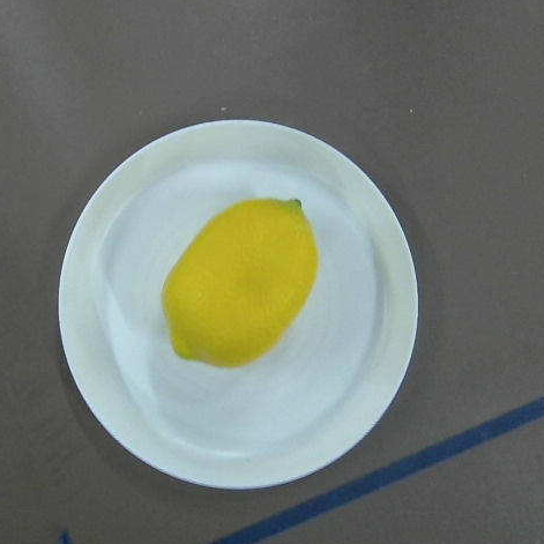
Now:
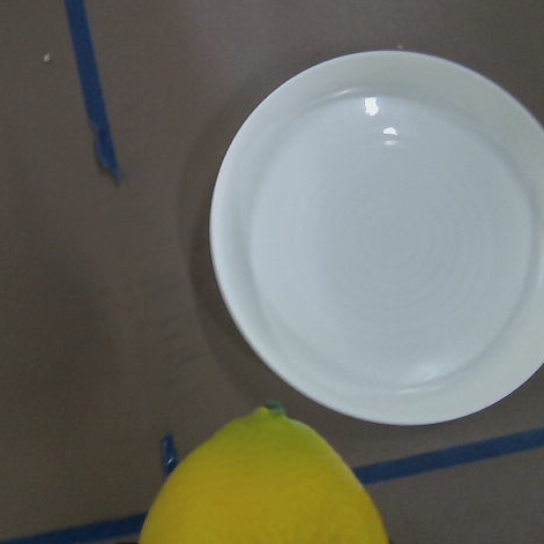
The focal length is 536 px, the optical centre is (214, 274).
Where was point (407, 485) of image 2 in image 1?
out of view
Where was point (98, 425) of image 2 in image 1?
out of view
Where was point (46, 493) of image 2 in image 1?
out of view
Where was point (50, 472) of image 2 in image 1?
out of view
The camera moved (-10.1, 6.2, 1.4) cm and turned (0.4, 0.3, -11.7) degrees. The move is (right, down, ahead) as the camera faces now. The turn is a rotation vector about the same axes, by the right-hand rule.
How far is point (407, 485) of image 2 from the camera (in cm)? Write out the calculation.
Match in image 1: out of view, so can't triangulate
Depth ≈ 27.6 cm
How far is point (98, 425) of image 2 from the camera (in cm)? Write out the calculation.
Match in image 1: out of view, so can't triangulate
Depth ≈ 26.6 cm
